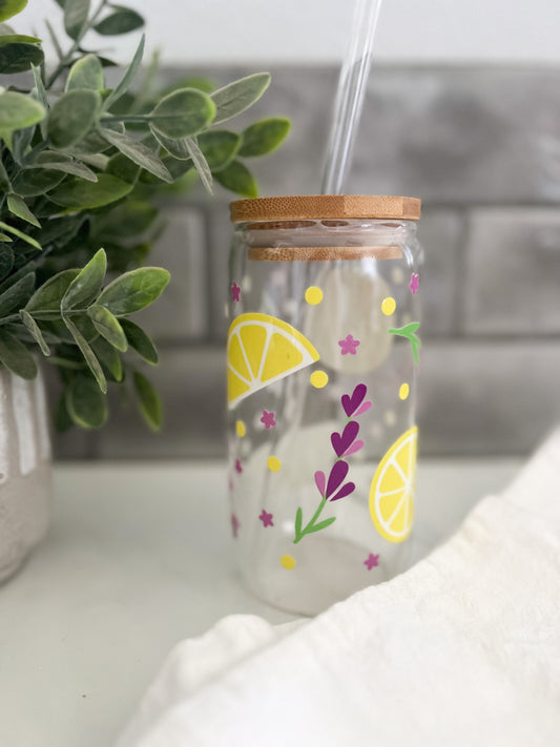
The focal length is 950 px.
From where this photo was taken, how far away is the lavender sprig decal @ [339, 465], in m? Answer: 0.352 meters
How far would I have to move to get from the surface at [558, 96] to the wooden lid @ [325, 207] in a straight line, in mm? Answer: 222 millimeters
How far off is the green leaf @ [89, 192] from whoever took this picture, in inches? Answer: 13.1 inches
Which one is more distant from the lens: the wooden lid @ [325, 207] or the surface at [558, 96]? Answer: The surface at [558, 96]
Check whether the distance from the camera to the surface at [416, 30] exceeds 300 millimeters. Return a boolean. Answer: True
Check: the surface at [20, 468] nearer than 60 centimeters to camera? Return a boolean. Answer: True
